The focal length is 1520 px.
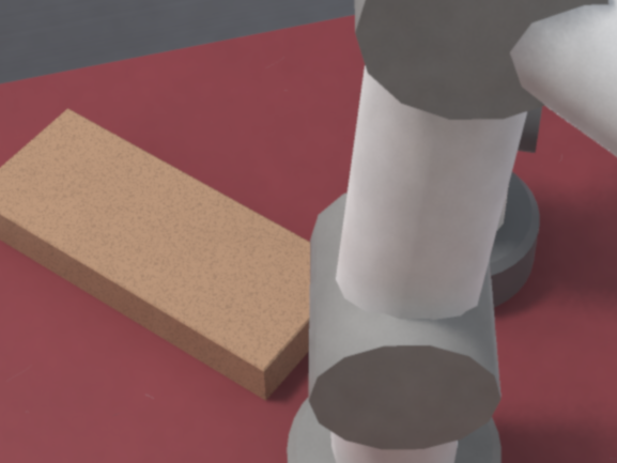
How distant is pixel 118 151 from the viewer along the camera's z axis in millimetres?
768

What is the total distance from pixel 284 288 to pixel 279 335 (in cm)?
2.7

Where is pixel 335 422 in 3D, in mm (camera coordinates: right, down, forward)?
(10, 71, 562)

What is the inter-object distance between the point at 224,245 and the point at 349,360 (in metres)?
0.208

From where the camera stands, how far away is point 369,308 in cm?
53.5

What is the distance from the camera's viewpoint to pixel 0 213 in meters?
0.743

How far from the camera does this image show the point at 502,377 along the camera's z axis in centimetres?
70.7

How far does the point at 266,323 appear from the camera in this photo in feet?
2.291

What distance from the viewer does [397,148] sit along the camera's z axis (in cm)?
47.0

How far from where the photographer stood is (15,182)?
755mm

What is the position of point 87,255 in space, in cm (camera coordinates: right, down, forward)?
(-10.5, 1.1, 72.5)

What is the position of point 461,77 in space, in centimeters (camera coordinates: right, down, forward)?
(4.3, -4.3, 42.4)

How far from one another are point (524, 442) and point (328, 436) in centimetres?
9.7

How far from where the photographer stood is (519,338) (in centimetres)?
72.1

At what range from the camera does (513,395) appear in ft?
2.300
